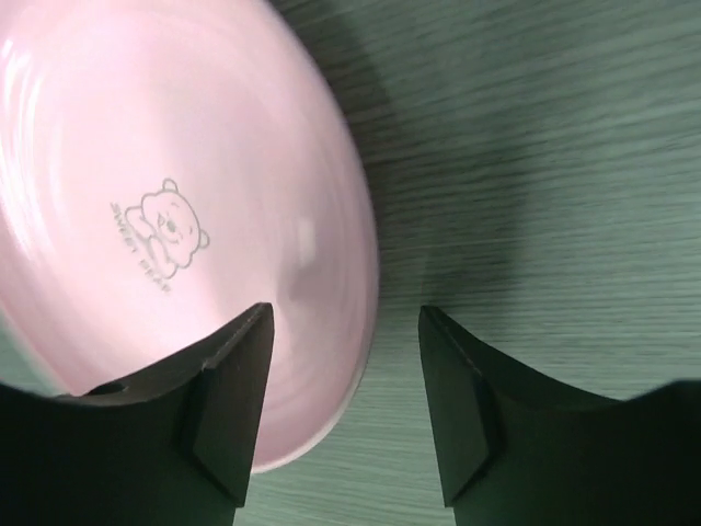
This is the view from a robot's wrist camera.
Question: can u tell if the pink plate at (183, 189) is left or right of gripper
Answer in a sentence.
Answer: The side of the gripper that the pink plate is on is the left.

Question: tcp to the pink plate along the approach axis, how far
Give it in inches. Answer in a sentence.
Answer: To be level with the pink plate, the gripper must still advance 1.6 inches.

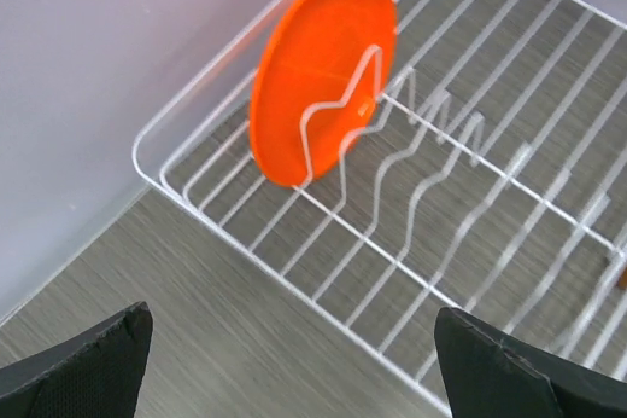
Question: can u tell if the dish rack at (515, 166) is left or right of gripper
Answer in a sentence.
Answer: The side of the gripper that the dish rack is on is the right.

Question: tcp to the dish rack along the approach axis, how far
Give it in inches. Answer in a sentence.
Answer: To be level with the dish rack, the gripper must still advance 8.7 inches.

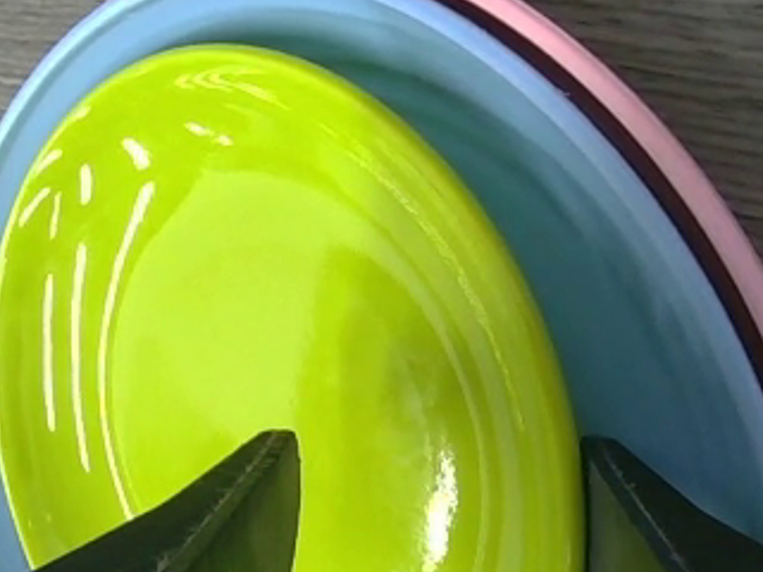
Question: can u tell if the light blue plate at (652, 353) is left or right of gripper
Answer in a sentence.
Answer: The side of the gripper that the light blue plate at (652, 353) is on is the right.

Question: tcp to the lime green plate at (239, 256) along the approach axis, how far
Give it in inches. Answer in a sentence.
Answer: To be level with the lime green plate at (239, 256), the gripper must still advance 1.5 inches.

